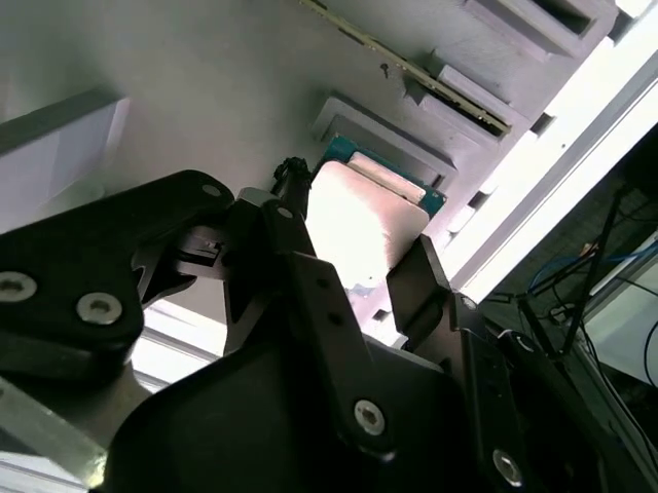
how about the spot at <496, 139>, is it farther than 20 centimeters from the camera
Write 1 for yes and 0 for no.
0
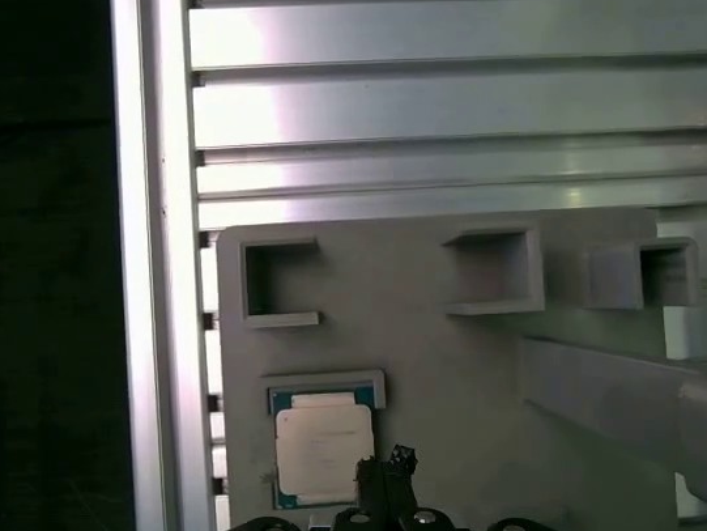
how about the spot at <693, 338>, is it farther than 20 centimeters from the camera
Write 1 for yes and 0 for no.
1
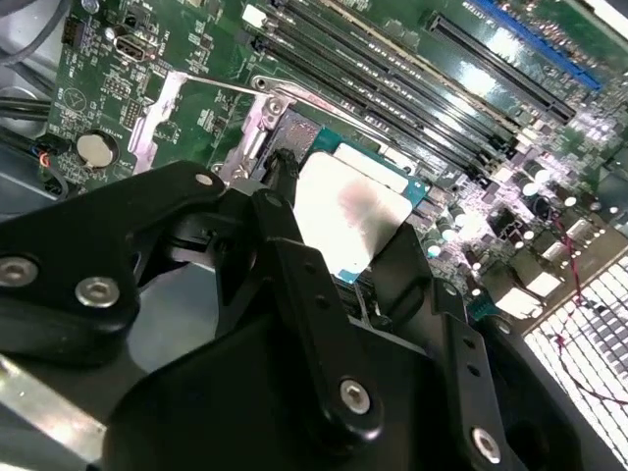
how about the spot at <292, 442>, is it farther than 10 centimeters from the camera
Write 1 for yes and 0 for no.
0
